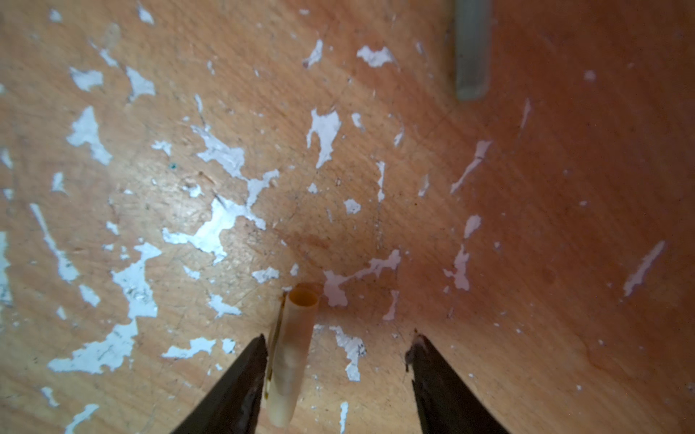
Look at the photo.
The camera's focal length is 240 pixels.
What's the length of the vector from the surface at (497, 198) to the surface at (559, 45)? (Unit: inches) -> 2.2
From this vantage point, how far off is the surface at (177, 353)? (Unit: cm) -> 10.7
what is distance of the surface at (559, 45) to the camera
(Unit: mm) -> 89
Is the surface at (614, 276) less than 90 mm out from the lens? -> Nope.
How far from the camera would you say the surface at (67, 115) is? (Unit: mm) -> 81
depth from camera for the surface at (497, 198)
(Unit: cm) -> 10.1
